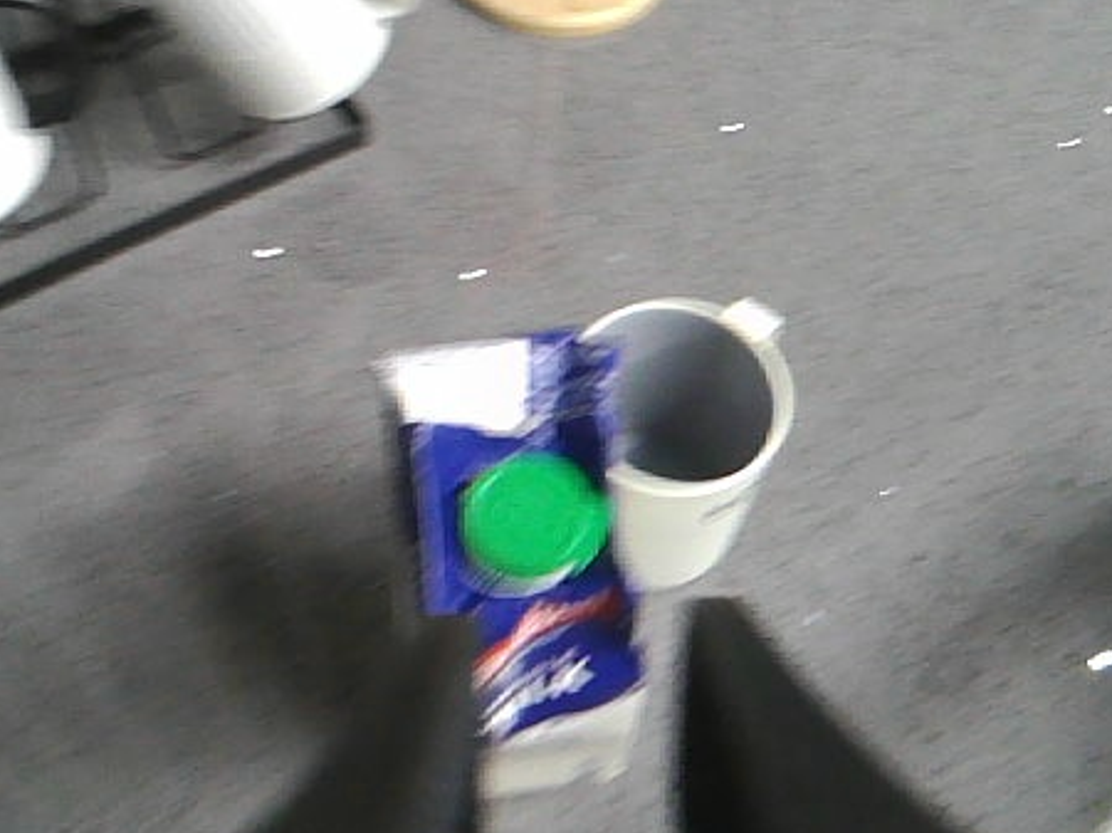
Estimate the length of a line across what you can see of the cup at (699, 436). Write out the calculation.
Actual span ≈ 10.7 cm
Edge pixels: (680, 301), (717, 560)
Span in the image = √((717 − 680)² + (560 − 301)²) = 262 px
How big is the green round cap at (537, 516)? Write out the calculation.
Actual span ≈ 3.7 cm
Edge pixels: (460, 516), (606, 516)
Span in the image = 606 − 460 = 146 px
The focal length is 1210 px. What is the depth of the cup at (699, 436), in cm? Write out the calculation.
Depth = focal length × actual span ÷ span in the image = 1210 × 10.7 ÷ 262 = 49.4 cm
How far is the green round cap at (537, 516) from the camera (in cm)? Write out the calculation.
Depth = focal length × actual span ÷ span in the image = 1210 × 3.7 ÷ 146 = 30.7 cm
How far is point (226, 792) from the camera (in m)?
0.45
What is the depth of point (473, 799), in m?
0.10
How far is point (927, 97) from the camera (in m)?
0.65
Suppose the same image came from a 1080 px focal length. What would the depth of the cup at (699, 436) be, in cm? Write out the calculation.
Depth = focal length × actual span ÷ span in the image = 1080 × 10.7 ÷ 262 = 44.1 cm
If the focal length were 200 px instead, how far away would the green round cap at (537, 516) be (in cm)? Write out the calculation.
Depth = focal length × actual span ÷ span in the image = 200 × 3.7 ÷ 146 = 5.1 cm
